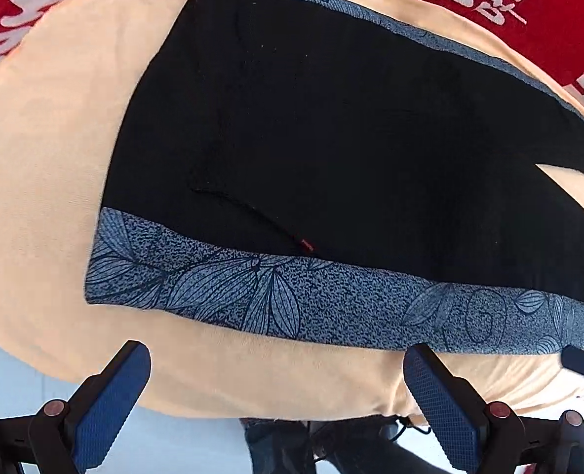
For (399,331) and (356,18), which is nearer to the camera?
(399,331)

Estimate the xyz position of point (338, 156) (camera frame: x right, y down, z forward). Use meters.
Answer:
(0.032, -0.055, 0.202)

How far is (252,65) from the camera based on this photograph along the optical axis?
21.2cm

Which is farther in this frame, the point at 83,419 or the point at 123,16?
the point at 123,16

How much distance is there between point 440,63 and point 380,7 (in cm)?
10.9

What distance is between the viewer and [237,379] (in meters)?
0.19

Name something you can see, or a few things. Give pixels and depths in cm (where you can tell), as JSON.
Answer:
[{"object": "peach towel", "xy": [35, 165], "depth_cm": 17.5}, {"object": "black pants", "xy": [346, 141], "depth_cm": 20.7}, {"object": "red cloth", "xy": [0, 8]}]

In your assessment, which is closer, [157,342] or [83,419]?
[83,419]

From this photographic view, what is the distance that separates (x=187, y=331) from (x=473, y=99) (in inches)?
13.78

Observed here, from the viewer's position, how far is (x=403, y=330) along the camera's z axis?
19.0cm

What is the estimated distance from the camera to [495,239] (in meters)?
0.22

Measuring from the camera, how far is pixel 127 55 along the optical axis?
21.1 cm

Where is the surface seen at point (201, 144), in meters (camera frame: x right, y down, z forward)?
(-0.057, -0.060, 0.183)

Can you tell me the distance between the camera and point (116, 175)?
0.17 meters

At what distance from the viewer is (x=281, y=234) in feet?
0.59

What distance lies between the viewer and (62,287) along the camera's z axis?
166 millimetres

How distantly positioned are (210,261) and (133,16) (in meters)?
0.28

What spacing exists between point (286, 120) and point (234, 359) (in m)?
0.16
